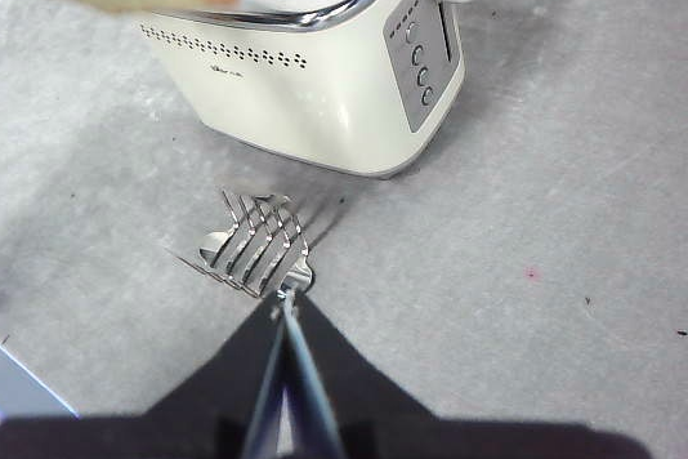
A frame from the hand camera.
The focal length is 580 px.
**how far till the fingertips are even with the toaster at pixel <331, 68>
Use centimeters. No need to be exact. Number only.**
27

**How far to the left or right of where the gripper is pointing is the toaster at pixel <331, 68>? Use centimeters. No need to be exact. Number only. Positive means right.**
3

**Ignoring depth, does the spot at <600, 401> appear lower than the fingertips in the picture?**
yes

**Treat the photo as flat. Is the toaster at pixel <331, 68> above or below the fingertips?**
above

